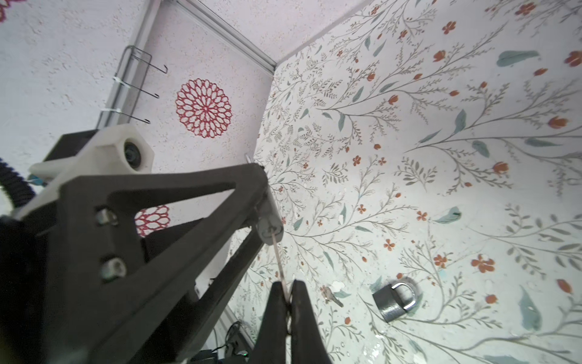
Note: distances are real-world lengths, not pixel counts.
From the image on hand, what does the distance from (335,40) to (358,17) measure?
62mm

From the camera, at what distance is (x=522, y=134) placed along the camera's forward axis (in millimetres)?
205

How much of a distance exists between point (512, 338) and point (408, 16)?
1.389 ft

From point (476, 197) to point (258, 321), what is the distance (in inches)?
17.33

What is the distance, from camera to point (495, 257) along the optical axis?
198 millimetres

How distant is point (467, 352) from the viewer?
0.196 meters

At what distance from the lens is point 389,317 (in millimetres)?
243

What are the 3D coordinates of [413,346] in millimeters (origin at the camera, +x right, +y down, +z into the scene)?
(140, 178, 228)

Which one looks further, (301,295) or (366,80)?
(366,80)

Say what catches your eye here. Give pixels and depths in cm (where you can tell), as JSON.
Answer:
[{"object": "thin silver key", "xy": [279, 261]}, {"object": "loose key", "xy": [330, 296], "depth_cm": 32.2}]

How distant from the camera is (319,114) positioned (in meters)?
0.458

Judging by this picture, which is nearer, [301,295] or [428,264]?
[301,295]

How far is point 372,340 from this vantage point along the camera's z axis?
0.856 ft

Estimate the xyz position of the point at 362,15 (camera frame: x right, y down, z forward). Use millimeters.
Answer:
(157, -325, 435)

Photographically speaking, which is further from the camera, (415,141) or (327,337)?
(327,337)

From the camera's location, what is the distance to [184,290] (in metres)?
0.075

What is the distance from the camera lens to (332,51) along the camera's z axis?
48.5 cm

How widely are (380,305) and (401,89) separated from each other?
0.293 metres
